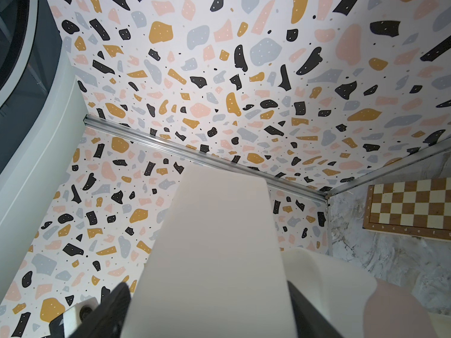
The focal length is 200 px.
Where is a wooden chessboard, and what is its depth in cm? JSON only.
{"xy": [428, 213], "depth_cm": 42.8}
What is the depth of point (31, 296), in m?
0.553
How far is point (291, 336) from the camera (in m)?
0.070
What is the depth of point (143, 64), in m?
0.497
